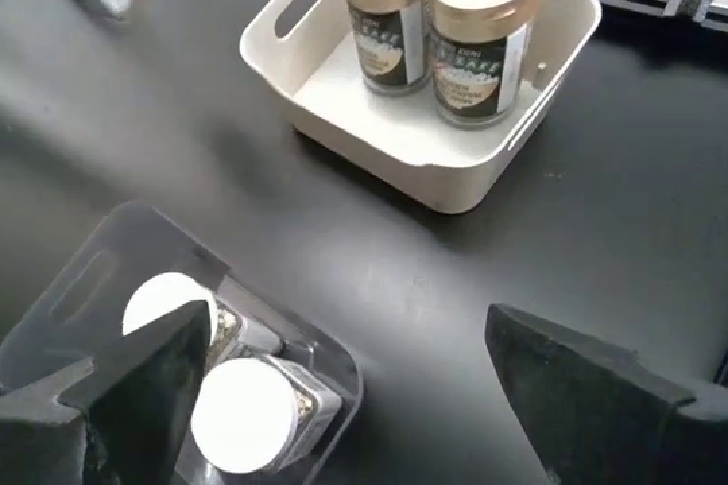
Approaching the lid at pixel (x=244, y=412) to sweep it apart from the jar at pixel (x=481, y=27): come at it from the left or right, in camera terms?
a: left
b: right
b
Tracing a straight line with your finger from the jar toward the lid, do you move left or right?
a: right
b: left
b
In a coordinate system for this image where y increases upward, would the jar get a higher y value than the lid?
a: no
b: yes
b
